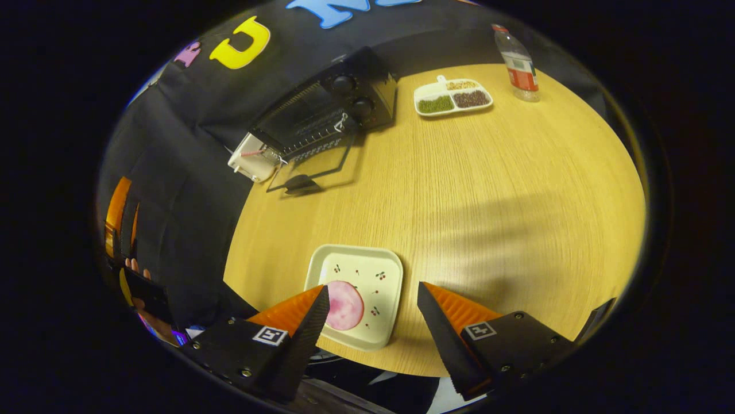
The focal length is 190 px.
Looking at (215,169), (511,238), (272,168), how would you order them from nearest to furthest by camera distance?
(511,238)
(272,168)
(215,169)

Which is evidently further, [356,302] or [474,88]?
[474,88]

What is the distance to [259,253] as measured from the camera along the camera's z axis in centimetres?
38.4

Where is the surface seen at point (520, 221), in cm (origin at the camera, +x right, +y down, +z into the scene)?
(16.2, 1.2, 14.8)

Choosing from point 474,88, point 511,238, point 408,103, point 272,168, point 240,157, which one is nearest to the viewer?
point 511,238

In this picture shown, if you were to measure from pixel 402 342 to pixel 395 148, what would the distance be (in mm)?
324

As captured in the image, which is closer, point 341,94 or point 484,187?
point 484,187

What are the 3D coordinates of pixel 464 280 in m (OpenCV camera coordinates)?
(0.096, 0.080, 0.157)

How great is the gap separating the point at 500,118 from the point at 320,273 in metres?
0.403

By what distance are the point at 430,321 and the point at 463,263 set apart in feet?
0.289

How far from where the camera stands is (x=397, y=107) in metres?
0.357

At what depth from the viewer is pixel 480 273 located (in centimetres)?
15.1

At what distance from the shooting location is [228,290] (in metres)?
0.556

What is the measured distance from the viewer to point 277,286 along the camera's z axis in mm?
298

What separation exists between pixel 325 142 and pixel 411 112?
0.192 meters

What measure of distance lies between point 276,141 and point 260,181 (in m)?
0.219

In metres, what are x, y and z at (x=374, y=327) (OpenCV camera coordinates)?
(0.005, 0.154, 0.176)

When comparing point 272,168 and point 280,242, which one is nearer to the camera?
point 280,242

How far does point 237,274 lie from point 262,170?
387 millimetres

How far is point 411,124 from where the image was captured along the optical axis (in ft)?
1.007

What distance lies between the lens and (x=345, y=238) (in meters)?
0.264

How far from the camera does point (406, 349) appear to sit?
0.480 ft

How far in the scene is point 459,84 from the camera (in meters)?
0.270
